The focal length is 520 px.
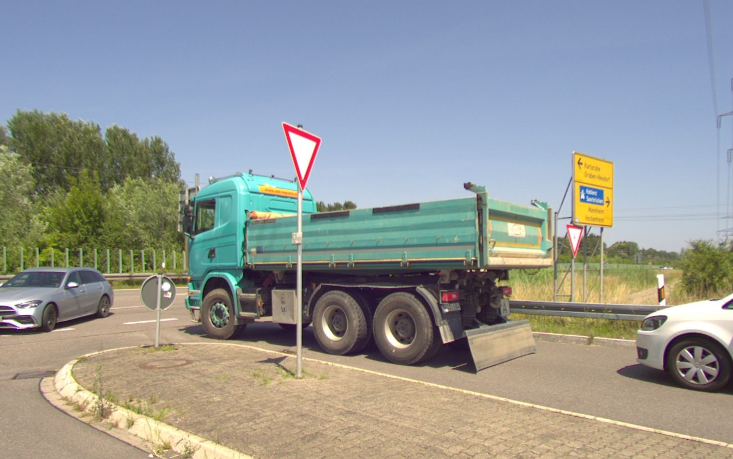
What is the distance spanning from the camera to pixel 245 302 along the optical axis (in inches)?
401

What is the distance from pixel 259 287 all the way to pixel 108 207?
2542 centimetres

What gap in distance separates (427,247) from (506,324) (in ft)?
6.48

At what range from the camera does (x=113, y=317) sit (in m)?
15.1

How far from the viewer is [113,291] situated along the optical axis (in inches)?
600

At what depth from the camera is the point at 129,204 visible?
32.7 meters

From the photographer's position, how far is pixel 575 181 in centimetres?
1190

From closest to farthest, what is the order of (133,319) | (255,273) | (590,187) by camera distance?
(255,273), (590,187), (133,319)

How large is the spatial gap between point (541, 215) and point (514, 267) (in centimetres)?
127

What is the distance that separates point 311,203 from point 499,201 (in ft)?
18.2

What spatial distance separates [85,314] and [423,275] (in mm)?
10126

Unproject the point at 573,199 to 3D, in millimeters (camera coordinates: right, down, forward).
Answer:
(4786, -660, 12399)

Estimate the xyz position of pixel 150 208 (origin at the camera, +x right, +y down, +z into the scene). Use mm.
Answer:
(-14163, -1313, 33653)

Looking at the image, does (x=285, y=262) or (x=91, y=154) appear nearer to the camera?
(x=285, y=262)

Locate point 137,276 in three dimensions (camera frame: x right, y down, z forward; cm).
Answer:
(-1206, 241, 2680)

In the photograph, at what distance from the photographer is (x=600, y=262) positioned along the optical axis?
42.2ft

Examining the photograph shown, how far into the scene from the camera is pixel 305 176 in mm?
6461

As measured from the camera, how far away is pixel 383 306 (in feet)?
27.7

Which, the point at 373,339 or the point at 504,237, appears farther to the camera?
the point at 373,339

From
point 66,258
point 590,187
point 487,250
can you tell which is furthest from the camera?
point 66,258

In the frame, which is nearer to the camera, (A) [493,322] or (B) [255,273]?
(A) [493,322]

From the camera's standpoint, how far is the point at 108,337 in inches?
427

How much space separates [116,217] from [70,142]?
40023 mm
